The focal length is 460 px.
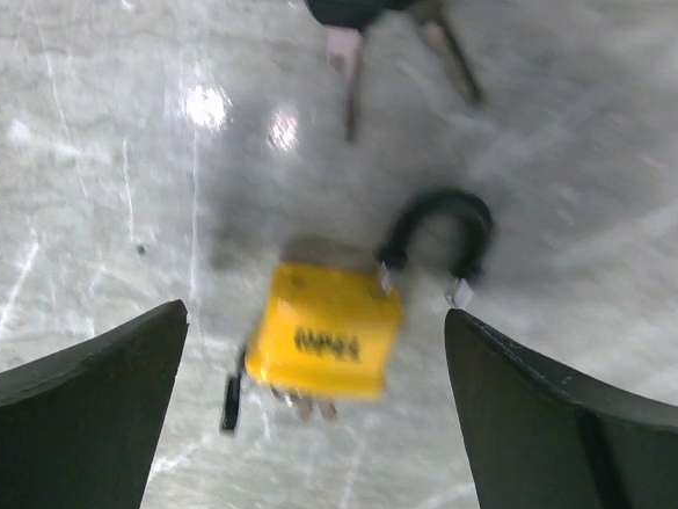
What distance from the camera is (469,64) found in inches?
4.65

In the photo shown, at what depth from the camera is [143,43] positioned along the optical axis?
122mm

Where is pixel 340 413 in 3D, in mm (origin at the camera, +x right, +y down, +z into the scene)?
(1, 73, 208)

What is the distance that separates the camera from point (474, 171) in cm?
13.5

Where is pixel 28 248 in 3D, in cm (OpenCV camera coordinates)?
(-11.7, -0.2, 16.8)

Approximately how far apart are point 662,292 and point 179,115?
0.167 metres

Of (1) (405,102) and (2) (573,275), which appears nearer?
(1) (405,102)

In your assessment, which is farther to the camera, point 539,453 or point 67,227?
point 67,227

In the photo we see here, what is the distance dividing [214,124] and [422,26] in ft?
0.208

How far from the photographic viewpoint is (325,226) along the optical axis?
150 mm

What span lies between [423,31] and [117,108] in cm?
9.0

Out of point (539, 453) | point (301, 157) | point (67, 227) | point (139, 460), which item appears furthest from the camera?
point (67, 227)

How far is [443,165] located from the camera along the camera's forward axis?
0.441ft

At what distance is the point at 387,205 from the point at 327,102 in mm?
37

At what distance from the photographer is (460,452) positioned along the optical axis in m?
0.217

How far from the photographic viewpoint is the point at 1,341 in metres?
0.201

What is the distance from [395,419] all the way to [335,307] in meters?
0.092

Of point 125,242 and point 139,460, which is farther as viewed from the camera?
point 125,242

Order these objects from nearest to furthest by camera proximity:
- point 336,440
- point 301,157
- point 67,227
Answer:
1. point 301,157
2. point 67,227
3. point 336,440

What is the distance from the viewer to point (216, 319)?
180mm

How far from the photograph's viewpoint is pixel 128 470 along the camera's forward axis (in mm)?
107

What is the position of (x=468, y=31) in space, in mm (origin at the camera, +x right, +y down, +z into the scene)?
(32, -56, 114)
